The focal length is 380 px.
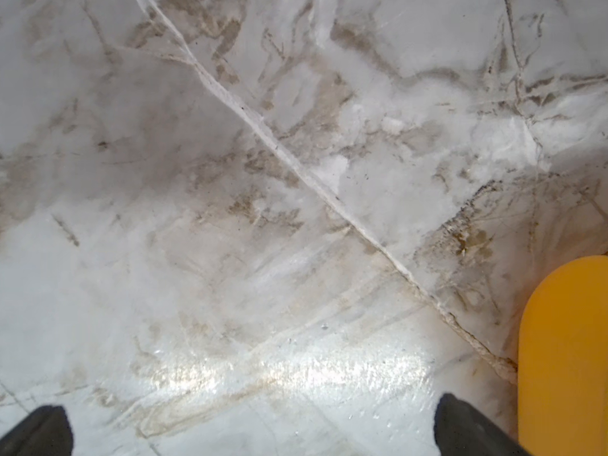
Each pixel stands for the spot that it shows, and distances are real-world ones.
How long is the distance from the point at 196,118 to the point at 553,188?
191mm

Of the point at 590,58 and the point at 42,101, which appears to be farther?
the point at 590,58

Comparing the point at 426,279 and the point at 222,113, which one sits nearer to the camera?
the point at 222,113

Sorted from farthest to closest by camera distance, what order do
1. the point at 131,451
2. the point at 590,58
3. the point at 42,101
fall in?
the point at 590,58 → the point at 131,451 → the point at 42,101

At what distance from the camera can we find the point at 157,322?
0.602 ft

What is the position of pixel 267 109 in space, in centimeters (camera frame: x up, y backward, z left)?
(5.4, -18.2, 1.8)

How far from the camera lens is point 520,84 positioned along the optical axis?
211mm

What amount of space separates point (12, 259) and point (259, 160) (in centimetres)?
12.4

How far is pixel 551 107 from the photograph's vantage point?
21.7cm

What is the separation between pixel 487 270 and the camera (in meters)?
0.221

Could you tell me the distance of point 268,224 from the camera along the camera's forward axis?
19.0 cm

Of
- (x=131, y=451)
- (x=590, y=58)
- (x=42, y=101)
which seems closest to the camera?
(x=42, y=101)

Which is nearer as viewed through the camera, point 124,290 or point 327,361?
point 124,290

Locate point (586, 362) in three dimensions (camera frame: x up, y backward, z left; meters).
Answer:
(-0.051, -0.178, -0.114)

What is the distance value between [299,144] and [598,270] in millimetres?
147

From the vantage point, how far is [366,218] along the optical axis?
201mm

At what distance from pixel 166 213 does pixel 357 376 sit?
12.7 cm

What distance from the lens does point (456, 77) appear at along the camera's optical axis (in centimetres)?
20.2

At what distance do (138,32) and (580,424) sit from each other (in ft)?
0.817

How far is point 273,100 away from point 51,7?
107mm

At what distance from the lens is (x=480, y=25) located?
201mm

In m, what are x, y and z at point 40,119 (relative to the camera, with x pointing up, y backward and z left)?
(0.046, -0.158, 0.120)

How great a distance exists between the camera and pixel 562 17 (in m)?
0.211
